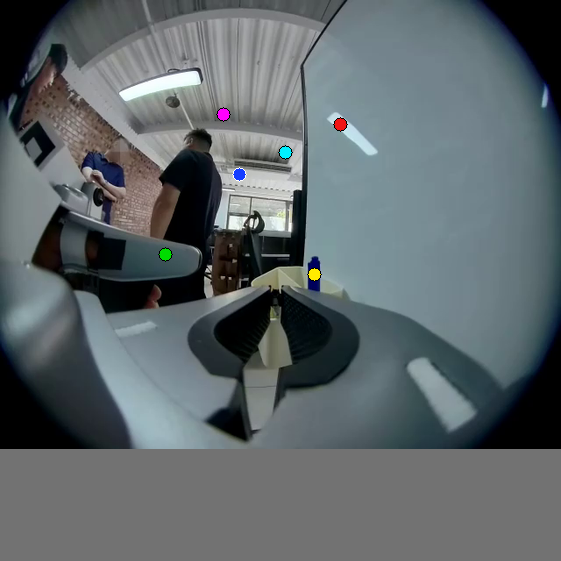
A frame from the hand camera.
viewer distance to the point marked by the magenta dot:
170 cm
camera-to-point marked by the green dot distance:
8 cm
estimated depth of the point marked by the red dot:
18 cm
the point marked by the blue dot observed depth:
313 cm
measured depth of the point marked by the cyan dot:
278 cm
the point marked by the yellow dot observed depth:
13 cm
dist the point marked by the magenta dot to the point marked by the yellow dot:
257 cm
